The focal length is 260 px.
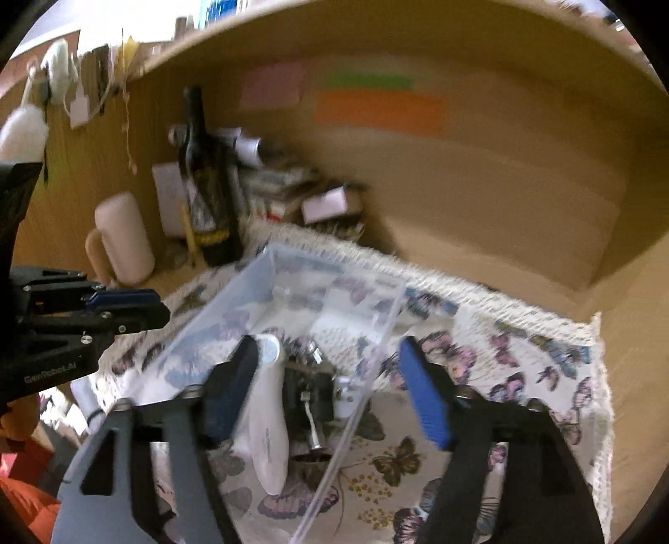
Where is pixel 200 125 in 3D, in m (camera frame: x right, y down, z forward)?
(-0.179, -0.214, 0.286)

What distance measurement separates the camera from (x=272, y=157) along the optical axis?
0.40 m

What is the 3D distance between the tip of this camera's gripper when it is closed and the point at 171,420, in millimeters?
86

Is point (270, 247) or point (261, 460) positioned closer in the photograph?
point (261, 460)

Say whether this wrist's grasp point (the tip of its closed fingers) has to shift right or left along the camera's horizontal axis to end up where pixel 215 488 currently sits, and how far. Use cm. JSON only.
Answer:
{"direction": "left", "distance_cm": 2.8}

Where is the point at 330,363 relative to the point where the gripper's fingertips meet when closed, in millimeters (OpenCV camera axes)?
(1, 51, 128)

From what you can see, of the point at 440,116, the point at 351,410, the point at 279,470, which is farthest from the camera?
the point at 440,116

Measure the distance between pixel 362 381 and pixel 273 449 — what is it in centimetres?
11.2

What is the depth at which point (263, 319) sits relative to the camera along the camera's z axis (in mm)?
304

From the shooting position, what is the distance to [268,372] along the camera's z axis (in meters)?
0.21

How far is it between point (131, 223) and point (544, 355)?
0.64m

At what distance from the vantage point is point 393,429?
7.78 inches

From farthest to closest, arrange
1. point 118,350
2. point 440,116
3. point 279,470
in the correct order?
point 440,116 → point 118,350 → point 279,470

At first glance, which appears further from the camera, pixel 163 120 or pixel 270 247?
pixel 163 120

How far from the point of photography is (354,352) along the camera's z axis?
0.27 meters

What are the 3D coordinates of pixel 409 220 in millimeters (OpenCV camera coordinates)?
(132, -92, 395)

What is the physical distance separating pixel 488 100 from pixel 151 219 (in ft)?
1.93

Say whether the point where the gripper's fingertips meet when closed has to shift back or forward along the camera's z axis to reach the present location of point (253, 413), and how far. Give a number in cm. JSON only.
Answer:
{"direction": "forward", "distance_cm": 5.7}

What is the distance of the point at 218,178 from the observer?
0.33 meters

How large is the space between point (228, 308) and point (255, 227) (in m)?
0.19

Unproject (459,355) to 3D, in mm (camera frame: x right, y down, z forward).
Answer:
(151, 89, 261)

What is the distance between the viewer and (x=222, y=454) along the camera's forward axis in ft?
0.57

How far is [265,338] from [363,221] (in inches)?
10.26

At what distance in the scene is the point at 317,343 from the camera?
0.912ft

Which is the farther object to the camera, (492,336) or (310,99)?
(310,99)

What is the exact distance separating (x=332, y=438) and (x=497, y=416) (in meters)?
0.17

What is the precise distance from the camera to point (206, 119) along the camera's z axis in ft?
1.50
